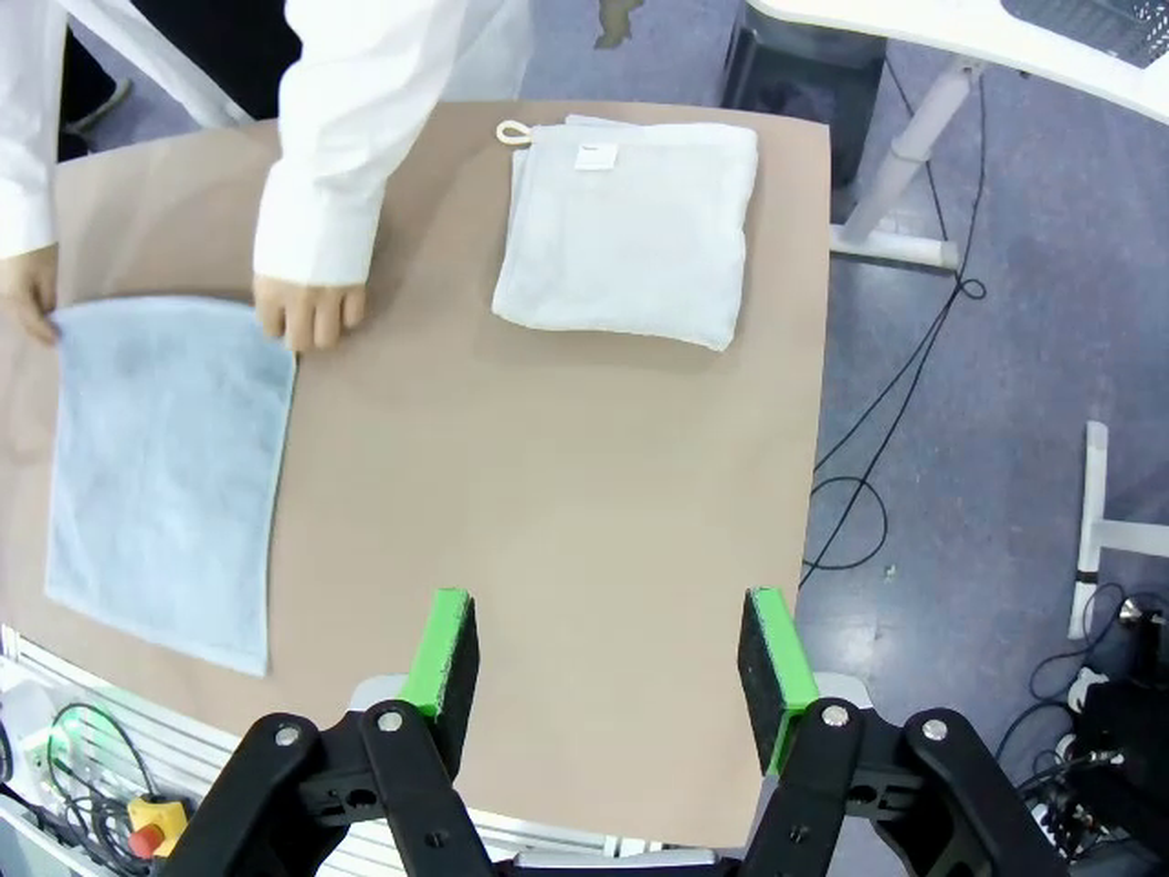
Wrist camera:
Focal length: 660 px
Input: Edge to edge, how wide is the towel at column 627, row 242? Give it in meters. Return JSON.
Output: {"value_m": 0.177}
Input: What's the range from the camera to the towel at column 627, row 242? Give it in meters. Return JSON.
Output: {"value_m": 0.469}
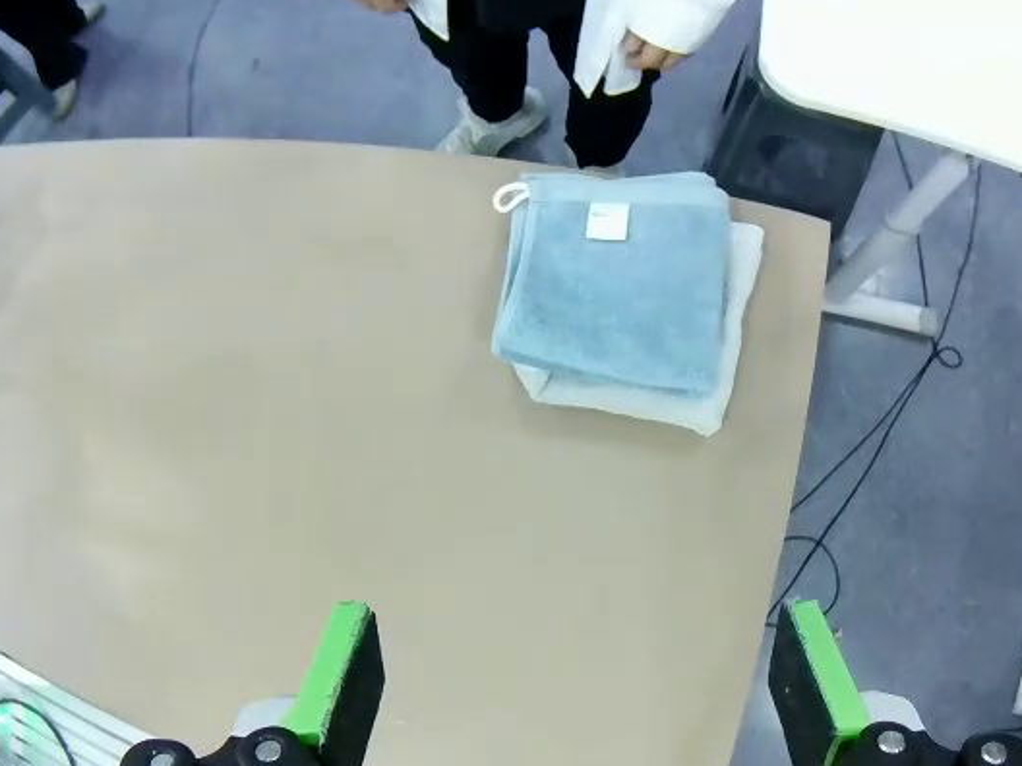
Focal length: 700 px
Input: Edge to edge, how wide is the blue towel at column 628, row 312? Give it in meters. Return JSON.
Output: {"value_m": 0.177}
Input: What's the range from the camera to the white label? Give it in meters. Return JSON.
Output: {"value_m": 0.545}
